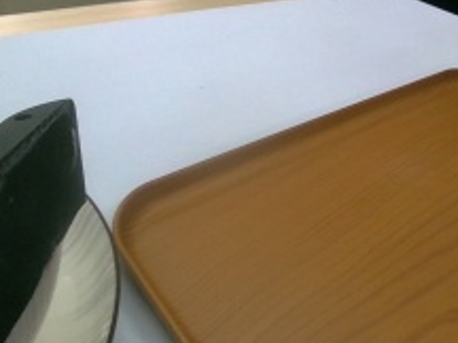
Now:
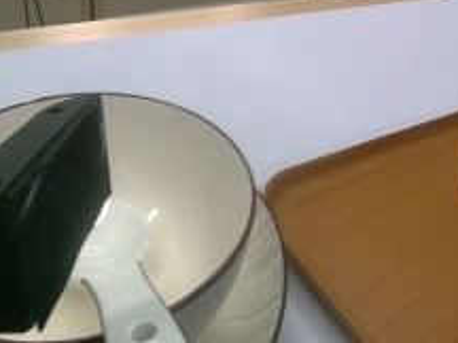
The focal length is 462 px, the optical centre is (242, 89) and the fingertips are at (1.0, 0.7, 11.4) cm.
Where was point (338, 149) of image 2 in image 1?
[213, 155]
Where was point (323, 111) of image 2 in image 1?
[203, 114]
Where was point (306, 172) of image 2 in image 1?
[172, 184]
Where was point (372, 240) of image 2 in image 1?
[236, 256]
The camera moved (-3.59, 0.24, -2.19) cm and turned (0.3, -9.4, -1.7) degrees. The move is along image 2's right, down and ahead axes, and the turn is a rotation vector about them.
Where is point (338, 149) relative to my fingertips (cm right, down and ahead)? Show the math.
In image 1: (213, 155)
Lens distortion: small
With the camera's turn undone = (213, 155) rotated by (-0.3, 9.4, 1.7) degrees = (287, 158)
Disparity in x = 287 - 338 = -51 px
Pixels from centre = 287 - 242 = 45 px
Depth = (focal length · move right - pixels from centre · move ahead) / disparity = (462 · (-3.59) - 45 · (-2.19)) / (-51) = (-1658.58 - (-98.55)) / (-51) = -1560.03 / (-51) = 30.6 cm
Right of the camera = (x - centre x) · depth / focal length = (338 - 242) · 30.6 / 462 = 6.4 cm
Down from the camera = (y - centre y) · depth / focal length = (149 - 89) · 30.6 / 462 = 4.0 cm
From the fingertips = (right, down, depth) - fingertips = (6.4, 4.0, 30.6) - (1.0, 0.7, 11.4) = (5.4, 3.3, 19.2) cm
Would the fingertips close on that exact spot? no
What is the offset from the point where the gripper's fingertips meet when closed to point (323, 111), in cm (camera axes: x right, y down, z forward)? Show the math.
In image 1: (203, 114)
Lens distortion: small
With the camera's turn undone = (203, 114) rotated by (-0.3, 9.4, 1.7) degrees = (278, 116)
Disparity in x = 278 - 323 = -45 px
Pixels from centre = 278 - 242 = 36 px
Depth = (focal length · move right - pixels from centre · move ahead) / disparity = (462 · (-3.59) - 36 · (-2.19)) / (-45) = (-1658.58 - (-78.84)) / (-45) = -1579.74 / (-45) = 35.1 cm
Right of the camera = (x - centre x) · depth / focal length = (323 - 242) · 35.1 / 462 = 6.2 cm
Down from the camera = (y - centre y) · depth / focal length = (111 - 89) · 35.1 / 462 = 1.7 cm
From the fingertips = (right, down, depth) - fingertips = (6.2, 1.7, 35.1) - (1.0, 0.7, 11.4) = (5.2, 1.0, 23.7) cm
Would the fingertips close on that exact spot? no
